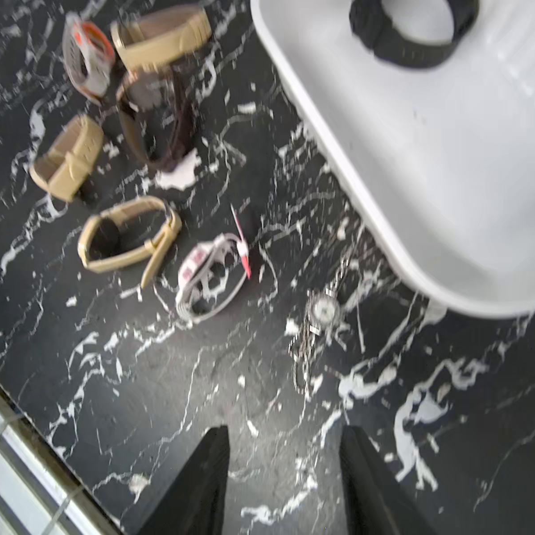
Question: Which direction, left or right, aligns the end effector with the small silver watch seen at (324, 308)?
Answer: right

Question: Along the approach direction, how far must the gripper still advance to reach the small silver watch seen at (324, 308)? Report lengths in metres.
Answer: 0.119 m

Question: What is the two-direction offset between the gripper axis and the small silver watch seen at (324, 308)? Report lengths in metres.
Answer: right: 0.025 m / down: 0.032 m

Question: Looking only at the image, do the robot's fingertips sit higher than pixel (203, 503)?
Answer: yes

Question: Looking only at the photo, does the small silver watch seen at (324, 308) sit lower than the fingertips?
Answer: no

